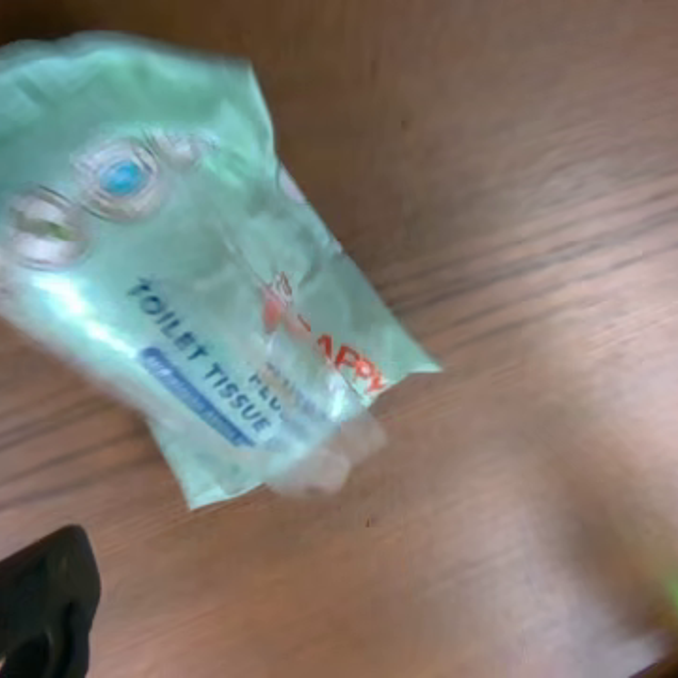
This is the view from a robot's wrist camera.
Operator: What is the lateral distance, with direction, from the gripper tips to the green wipes pack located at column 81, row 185 in millimeters? Tell me briefly.
Robot: Estimate: 55mm to the left.
Operator: The green wipes pack: still ahead of the fingertips after they advance 20mm in the direction they face? Return a boolean.
Robot: true
Operator: How much should the hand move up or down, in its own frame, to line up with the green wipes pack in millimeters? Tell me briefly.
Robot: Roughly 50mm up.
